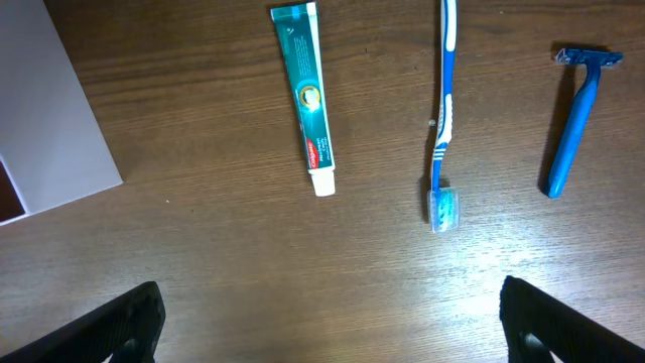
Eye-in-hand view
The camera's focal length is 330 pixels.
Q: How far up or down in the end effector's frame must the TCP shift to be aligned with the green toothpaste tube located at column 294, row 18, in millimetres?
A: up: 80 millimetres
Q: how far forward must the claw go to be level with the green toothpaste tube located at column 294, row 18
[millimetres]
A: 201 millimetres
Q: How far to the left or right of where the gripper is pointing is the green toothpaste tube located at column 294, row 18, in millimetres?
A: left: 20 millimetres
